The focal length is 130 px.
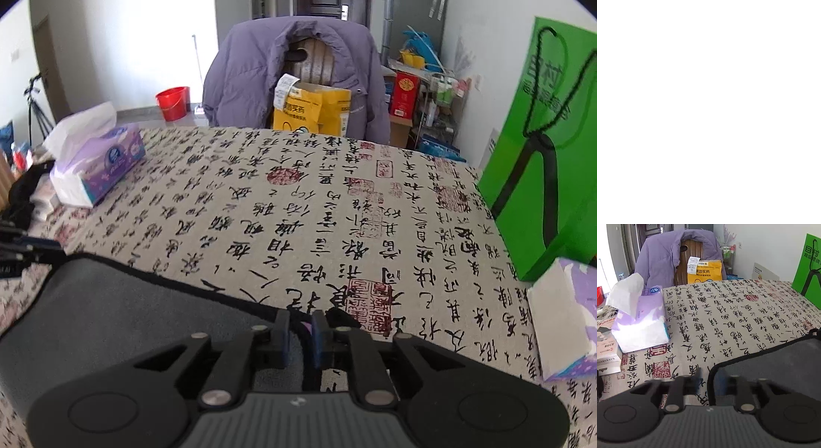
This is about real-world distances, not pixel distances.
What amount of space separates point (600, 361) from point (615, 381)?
52mm

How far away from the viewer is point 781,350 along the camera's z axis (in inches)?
8.58

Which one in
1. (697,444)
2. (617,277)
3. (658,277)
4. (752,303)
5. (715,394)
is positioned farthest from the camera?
(617,277)

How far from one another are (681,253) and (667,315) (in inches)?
22.49

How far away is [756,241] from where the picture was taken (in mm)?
1046

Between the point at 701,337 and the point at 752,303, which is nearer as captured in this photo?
the point at 701,337

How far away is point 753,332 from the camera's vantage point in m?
0.261

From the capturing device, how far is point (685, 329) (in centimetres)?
26.3

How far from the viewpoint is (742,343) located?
241mm

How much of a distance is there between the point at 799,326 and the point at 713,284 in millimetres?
297

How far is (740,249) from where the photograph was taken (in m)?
1.408

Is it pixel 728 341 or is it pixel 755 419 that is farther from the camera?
pixel 728 341

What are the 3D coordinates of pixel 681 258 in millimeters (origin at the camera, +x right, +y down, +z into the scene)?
(-165, -463, 657)

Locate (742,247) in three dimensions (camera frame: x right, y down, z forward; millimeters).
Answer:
(428, -1164, 1350)

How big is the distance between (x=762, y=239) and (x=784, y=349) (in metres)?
1.316

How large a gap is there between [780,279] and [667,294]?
1031 millimetres

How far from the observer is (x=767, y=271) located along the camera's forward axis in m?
1.062

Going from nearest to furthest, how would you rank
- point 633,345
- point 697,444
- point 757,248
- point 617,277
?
point 697,444 < point 633,345 < point 757,248 < point 617,277

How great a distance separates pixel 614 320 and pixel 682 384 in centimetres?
28.4

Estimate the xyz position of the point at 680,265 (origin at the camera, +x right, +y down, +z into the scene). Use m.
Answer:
(-0.172, -0.425, 0.676)

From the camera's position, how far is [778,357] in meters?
0.207

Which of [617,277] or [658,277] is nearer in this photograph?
[658,277]

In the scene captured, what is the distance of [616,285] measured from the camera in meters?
0.163
